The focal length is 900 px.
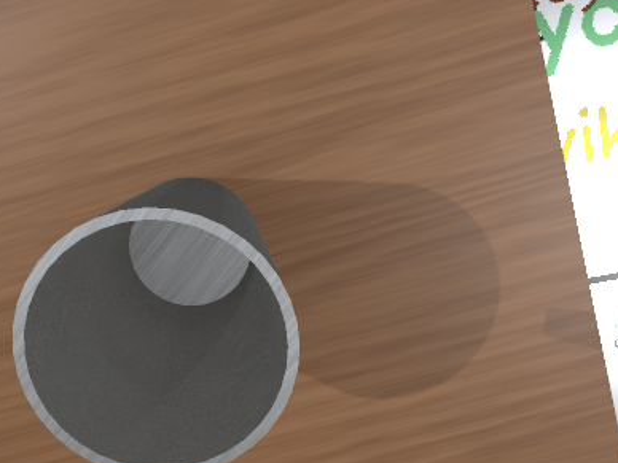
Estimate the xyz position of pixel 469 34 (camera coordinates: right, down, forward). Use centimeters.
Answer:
(5.6, -6.9, 32.9)

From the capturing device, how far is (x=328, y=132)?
0.33 metres

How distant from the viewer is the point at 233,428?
244mm

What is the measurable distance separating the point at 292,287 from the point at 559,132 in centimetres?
11.3

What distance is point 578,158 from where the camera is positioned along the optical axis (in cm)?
34.1

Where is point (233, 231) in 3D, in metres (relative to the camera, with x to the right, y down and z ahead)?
(-0.019, 0.000, 0.224)

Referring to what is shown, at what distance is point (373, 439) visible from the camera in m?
0.36

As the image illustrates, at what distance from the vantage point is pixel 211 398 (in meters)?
0.27

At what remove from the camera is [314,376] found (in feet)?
1.16

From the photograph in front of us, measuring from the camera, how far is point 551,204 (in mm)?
344

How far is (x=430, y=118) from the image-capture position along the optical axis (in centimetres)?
33.5

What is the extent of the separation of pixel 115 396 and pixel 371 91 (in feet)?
0.47
